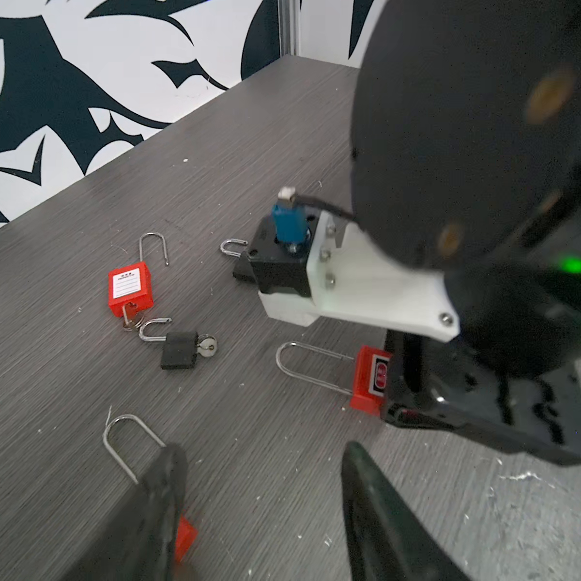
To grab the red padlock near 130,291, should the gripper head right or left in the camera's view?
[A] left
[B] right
[A]
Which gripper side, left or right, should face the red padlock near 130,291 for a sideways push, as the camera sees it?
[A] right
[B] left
[B]
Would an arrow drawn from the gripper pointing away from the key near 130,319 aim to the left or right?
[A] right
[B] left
[A]
